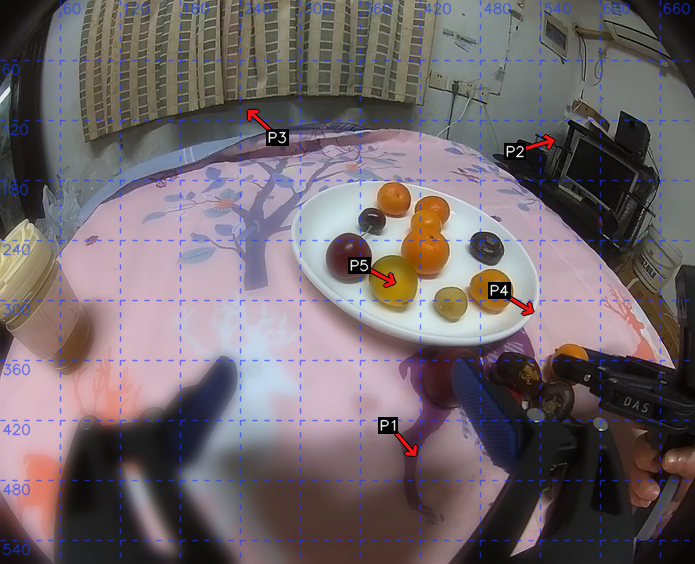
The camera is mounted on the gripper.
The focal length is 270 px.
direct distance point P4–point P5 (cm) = 12.3
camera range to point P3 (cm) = 84.1
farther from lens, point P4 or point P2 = point P2
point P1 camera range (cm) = 13.9
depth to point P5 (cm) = 19.6
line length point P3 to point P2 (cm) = 151.5
